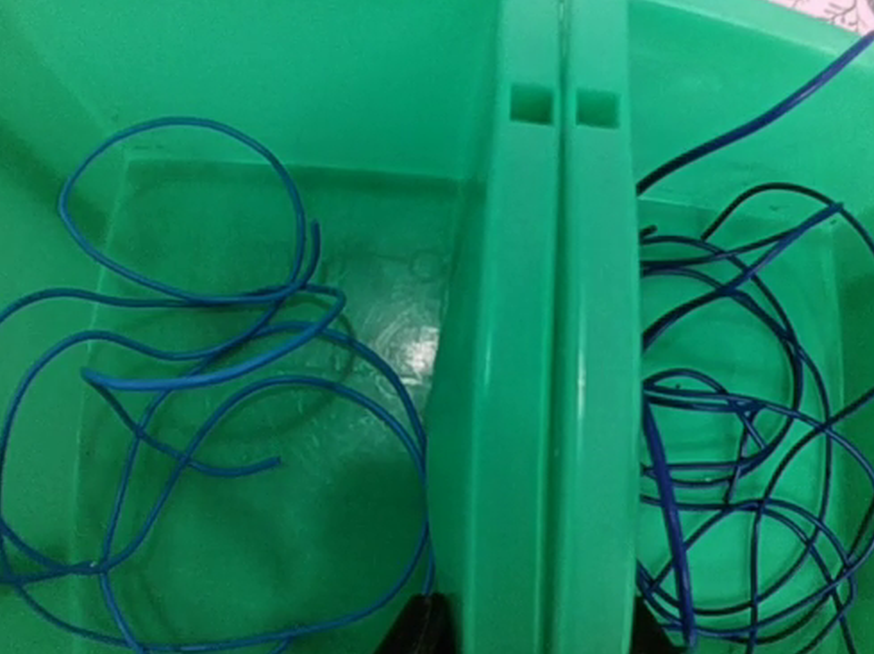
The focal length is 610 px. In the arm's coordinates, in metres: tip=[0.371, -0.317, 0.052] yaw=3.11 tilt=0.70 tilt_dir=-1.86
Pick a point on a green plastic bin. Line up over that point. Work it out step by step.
Green plastic bin: at (392, 67)
Going straight down, the gripper lands at: (525, 621)
Error right in the picture ≈ -0.026 m
Error up in the picture ≈ 0.102 m
Picture right, in the arm's axes = (cos(yaw), sin(yaw)) = (cos(3.11), sin(3.11)) = (-1.000, 0.032)
Picture up, in the arm's axes = (-sin(yaw), cos(yaw)) = (-0.032, -1.000)
Move = error right · picture right + error up · picture up = -0.026 · (-1.000, 0.032) + 0.102 · (-0.032, -1.000) = (0.023, -0.103) m
Goal = tip + move = (0.371, -0.317) + (0.023, -0.103) = (0.394, -0.420) m
Distance to move = √(0.023² + (-0.103)²) = 0.106 m
Lined up before the move (within 0.02 m)? 0.106 ≥ 0.02, so no
